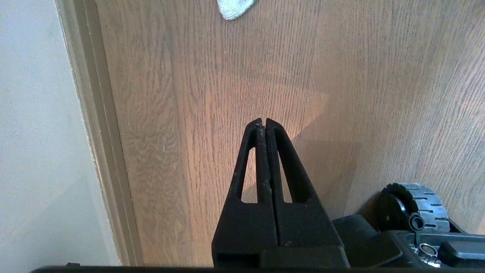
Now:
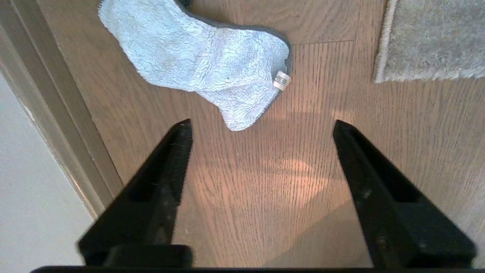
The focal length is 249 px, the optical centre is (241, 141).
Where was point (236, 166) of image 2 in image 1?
[222, 66]
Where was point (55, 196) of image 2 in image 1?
[51, 37]
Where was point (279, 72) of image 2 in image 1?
out of view
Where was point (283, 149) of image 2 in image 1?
[265, 50]
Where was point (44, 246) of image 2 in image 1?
[32, 72]
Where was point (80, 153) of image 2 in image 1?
[79, 17]
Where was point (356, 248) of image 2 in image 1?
[325, 178]
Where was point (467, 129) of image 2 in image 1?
[413, 43]
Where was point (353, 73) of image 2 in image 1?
out of view
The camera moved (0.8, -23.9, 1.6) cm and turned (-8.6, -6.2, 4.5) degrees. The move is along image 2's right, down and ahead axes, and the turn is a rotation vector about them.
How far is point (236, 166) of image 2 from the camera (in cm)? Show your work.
In image 1: (222, 66)
Lens distortion: small
Without the rotation = (222, 66) rotated by (8.6, 6.2, -4.5) degrees = (241, 24)
Shift in y = 24 − 166 = -142 px
Pixels from centre = 24 − 141 = -117 px
Depth = (focal length × move down − pixels from centre × move ahead) ÷ shift = (249 × (-23.9) − (-117) × 1.6) ÷ (-142) = (-5951.1 − (-187.2)) ÷ (-142) = -5763.9 ÷ (-142) = 40.6 cm
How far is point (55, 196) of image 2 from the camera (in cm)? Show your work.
In image 1: (51, 37)
Lens distortion: small
Without the rotation = (51, 37) rotated by (8.6, 6.2, -4.5) degrees = (71, 15)
Shift in y = 15 − 196 = -181 px
Pixels from centre = 15 − 141 = -126 px
Depth = (focal length × move down − pixels from centre × move ahead) ÷ shift = (249 × (-23.9) − (-126) × 1.6) ÷ (-181) = (-5951.1 − (-201.6)) ÷ (-181) = -5749.5 ÷ (-181) = 31.8 cm
